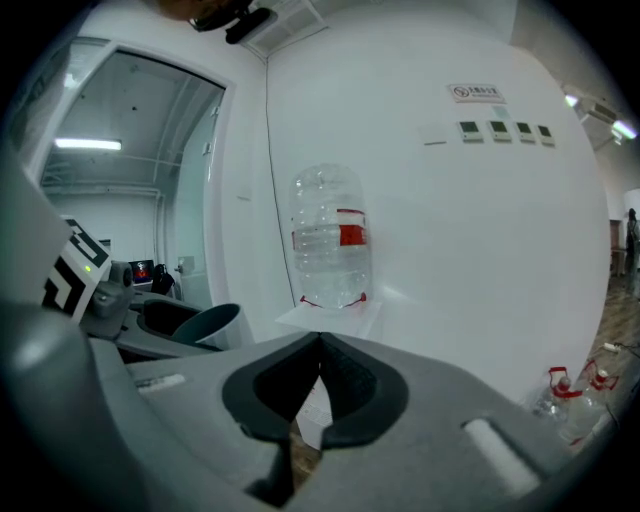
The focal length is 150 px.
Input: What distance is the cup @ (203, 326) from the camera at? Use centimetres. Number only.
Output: 14.8
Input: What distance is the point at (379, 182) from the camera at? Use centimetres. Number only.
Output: 56.1
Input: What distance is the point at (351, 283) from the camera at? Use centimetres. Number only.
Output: 44.8
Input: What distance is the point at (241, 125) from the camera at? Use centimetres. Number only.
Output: 82.7
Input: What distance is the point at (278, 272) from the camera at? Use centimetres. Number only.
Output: 87.4
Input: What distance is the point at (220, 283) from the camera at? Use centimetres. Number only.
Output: 79.2
